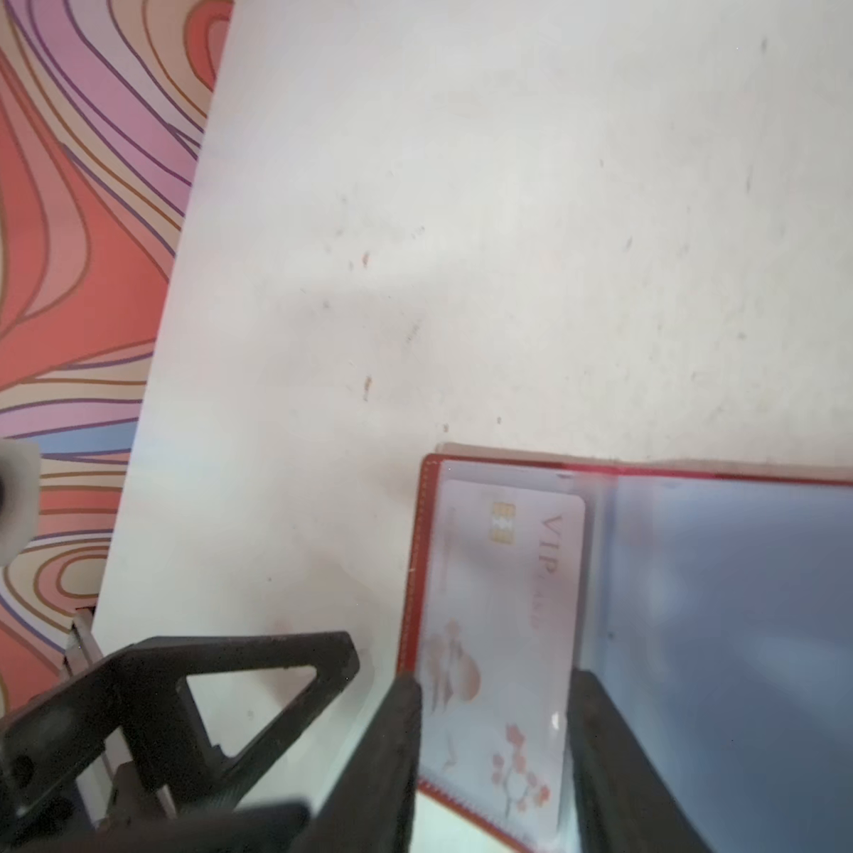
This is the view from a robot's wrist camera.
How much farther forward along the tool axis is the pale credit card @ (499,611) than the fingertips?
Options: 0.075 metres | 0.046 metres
0.046 metres
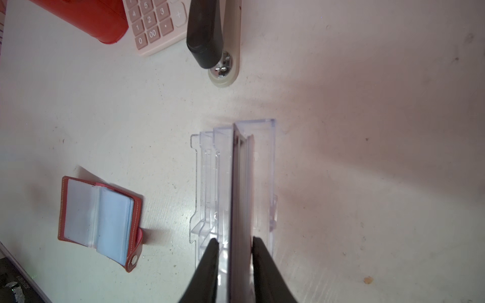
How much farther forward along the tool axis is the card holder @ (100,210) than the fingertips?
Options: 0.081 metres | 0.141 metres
0.141 metres
